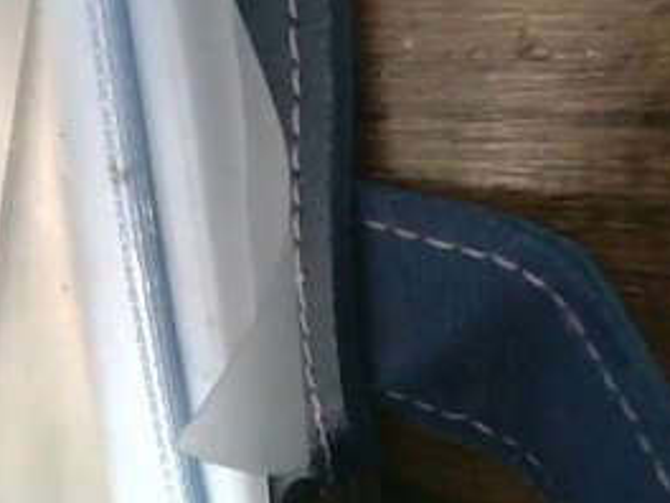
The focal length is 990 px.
How far is the spot at 186,301 from me, looking through this camera? Reply in plain English. Looks like 8.2cm.
Depth to the spot at 557,207, please. Reply in plain English. About 7.2cm.
Depth estimate for the spot at 361,262, please. Reply in plain English. 8.0cm.
What's the camera's distance to the spot at 130,301? Reply in plain English. Roughly 8.4cm from the viewpoint.
Can you tell how far the spot at 475,232 is from the camera? Reply in plain English. 7.4cm.
How far into the scene is the spot at 265,174, counting from the camera? Reply in plain English. The spot at 265,174 sits about 7.7cm away.
please estimate depth for the spot at 468,59
Reply in plain English. Looks like 7.0cm.
